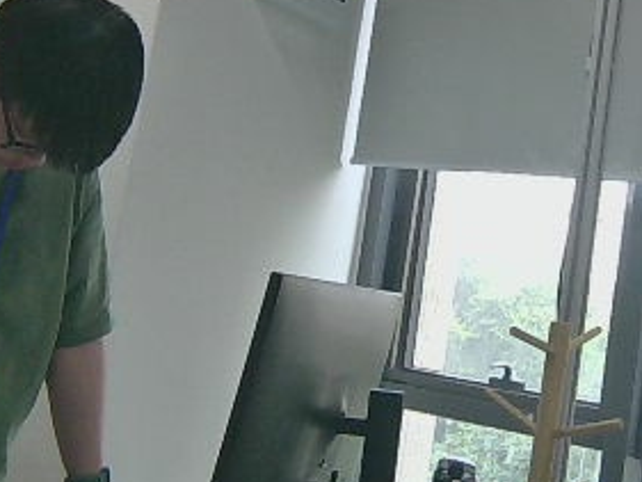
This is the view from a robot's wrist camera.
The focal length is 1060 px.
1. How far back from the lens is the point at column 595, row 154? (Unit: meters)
I'd say 1.452 meters.
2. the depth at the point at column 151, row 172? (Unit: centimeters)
It's roughly 256.4 centimeters from the lens.
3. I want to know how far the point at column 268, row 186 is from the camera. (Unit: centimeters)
Looks like 291.3 centimeters.
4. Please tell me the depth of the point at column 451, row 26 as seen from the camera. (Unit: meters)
It's about 3.061 meters away.
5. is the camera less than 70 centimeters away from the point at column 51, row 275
No.
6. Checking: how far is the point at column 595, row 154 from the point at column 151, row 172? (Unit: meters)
Estimated: 1.356 meters.
